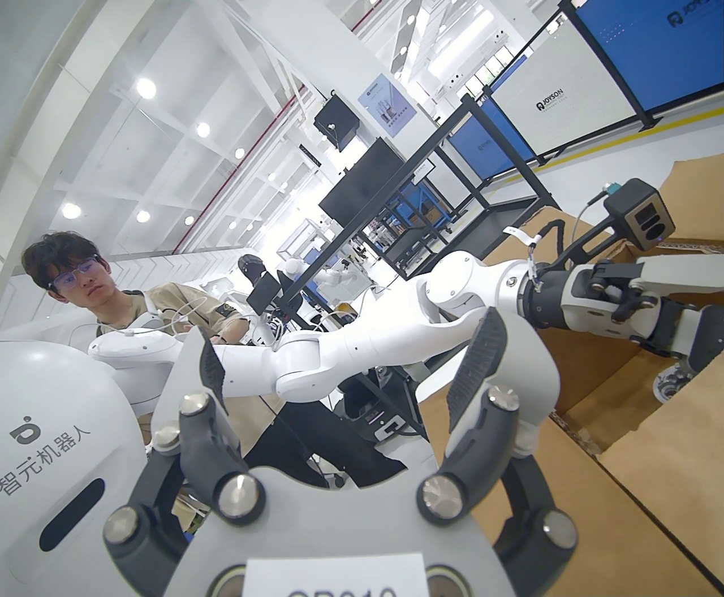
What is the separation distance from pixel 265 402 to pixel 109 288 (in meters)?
0.619

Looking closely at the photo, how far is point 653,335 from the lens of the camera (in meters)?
0.221

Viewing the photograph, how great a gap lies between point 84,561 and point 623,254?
2.169 feet

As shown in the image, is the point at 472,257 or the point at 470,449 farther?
the point at 472,257

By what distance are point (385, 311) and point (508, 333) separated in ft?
1.091

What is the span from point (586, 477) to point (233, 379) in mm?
463

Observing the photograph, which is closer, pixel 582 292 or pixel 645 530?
pixel 645 530

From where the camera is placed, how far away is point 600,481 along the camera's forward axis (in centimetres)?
18.7

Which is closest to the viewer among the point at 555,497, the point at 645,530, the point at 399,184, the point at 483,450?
the point at 483,450

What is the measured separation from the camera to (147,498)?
0.211 ft

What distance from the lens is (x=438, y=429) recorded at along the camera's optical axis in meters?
0.335

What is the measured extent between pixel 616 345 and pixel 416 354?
0.951 feet

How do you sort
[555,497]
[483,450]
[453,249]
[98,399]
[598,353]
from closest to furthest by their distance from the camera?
[483,450], [555,497], [98,399], [598,353], [453,249]

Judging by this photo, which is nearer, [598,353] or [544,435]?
[544,435]

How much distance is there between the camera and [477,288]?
1.059 ft

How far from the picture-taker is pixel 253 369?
466 millimetres

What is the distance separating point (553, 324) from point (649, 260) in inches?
4.36

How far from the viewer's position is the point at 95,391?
29.2 cm

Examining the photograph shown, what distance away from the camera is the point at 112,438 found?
0.278 m

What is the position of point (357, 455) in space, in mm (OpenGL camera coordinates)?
(-14, -539, -931)

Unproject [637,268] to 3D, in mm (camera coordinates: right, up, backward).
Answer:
(186, 21, -175)

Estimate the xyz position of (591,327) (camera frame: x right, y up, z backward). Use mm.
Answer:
(204, -26, -236)

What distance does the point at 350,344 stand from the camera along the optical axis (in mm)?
434
